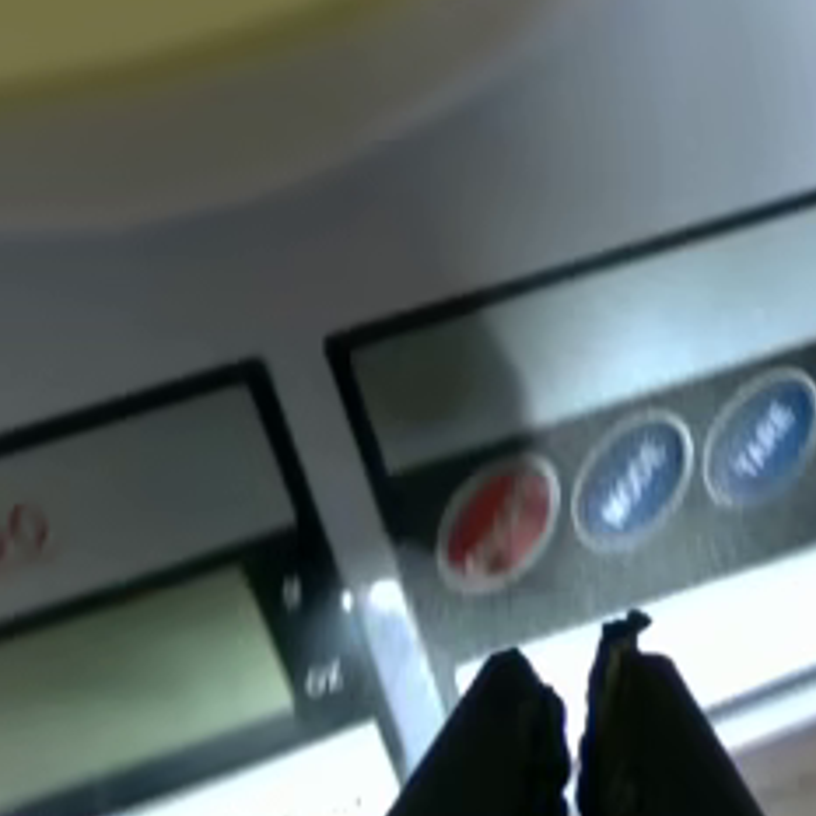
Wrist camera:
- How wide is the red button at column 499, row 520 where the fingers would close on it? Measure in centimeters.
= 1.1
